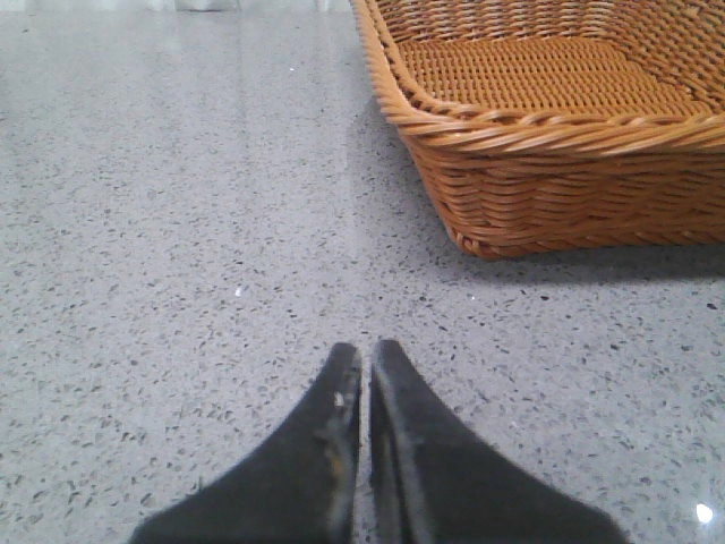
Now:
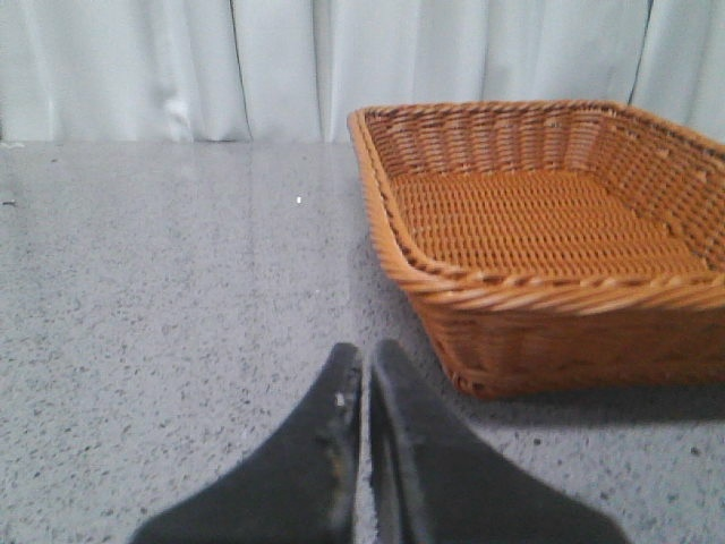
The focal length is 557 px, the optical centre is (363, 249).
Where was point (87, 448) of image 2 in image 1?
[73, 305]
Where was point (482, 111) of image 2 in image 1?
out of view
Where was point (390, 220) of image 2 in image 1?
[391, 66]
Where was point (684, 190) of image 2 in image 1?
[713, 50]
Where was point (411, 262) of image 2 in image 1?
[415, 104]
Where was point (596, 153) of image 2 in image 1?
[617, 17]
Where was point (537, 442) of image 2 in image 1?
[545, 298]
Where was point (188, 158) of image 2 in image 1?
[171, 27]
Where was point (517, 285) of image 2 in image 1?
[534, 124]
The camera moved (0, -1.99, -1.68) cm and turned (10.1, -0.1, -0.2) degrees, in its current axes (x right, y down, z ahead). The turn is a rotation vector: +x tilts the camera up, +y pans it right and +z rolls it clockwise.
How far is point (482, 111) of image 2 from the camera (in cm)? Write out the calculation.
Same point in image 1: out of view, so can't triangulate
Depth ≈ 48.7 cm
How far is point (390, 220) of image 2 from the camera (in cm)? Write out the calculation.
Same point in image 1: (391, 66)
Lens distortion: small
With the camera's turn undone = (391, 66) rotated by (-10.1, 0.1, 0.2) degrees = (391, 170)
Shift in y = 170 - 220 = -50 px
Pixels from centre = 170 - 249 = -79 px
Depth = (focal length × move down - pixels from centre × move ahead) / shift = (557 × (-1.99) - (-79) × (-1.68)) / (-50) = (-1108.43 - 132.72) / (-50) = -1241.15 / (-50) = 24.8 cm
